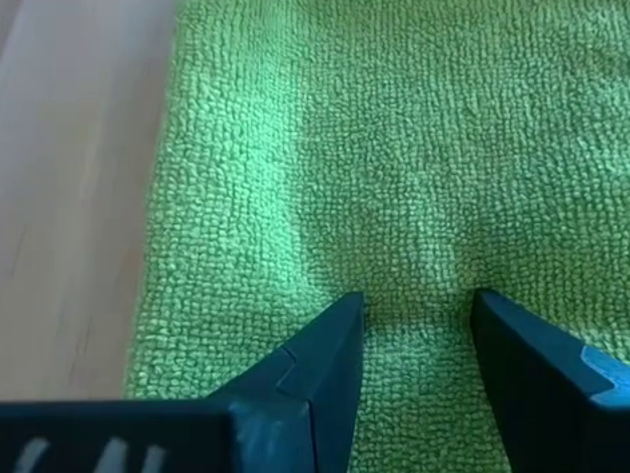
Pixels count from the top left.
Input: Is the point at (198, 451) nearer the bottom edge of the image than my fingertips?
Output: yes
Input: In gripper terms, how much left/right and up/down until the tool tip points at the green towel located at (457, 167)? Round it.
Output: right by 1 cm and up by 3 cm
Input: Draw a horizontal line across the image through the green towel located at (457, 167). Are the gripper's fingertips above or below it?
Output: below
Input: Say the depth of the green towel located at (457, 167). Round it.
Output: ~12 cm
